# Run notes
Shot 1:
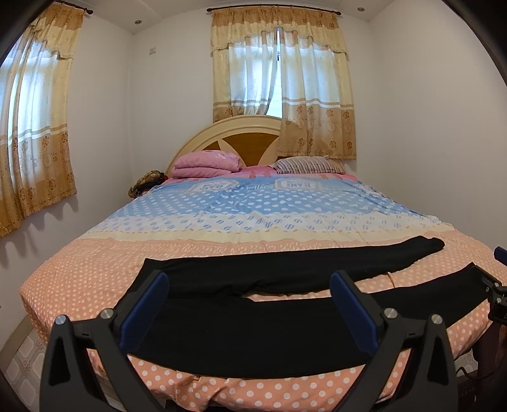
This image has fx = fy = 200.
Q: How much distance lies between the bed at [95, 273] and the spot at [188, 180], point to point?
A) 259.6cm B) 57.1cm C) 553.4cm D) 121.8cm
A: D
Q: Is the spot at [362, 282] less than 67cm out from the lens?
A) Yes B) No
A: A
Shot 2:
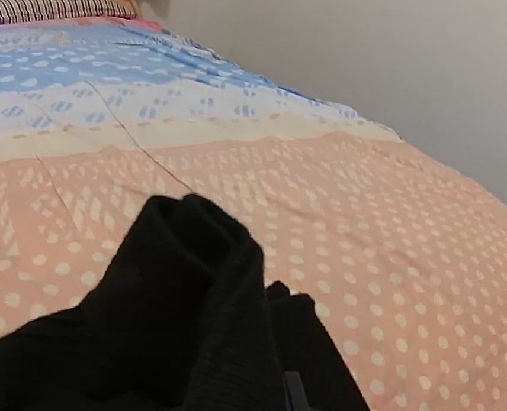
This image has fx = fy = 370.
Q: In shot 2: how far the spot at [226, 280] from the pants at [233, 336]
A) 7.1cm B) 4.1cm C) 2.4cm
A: C
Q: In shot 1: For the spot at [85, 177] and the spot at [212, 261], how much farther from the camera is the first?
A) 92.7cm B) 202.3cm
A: A
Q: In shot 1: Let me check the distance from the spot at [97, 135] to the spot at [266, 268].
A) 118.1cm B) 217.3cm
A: B
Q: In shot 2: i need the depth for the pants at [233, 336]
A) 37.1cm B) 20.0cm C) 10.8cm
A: C
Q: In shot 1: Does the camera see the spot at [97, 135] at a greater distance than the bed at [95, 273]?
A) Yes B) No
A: A
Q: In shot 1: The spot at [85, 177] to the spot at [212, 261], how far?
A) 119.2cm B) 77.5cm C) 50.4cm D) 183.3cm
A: D
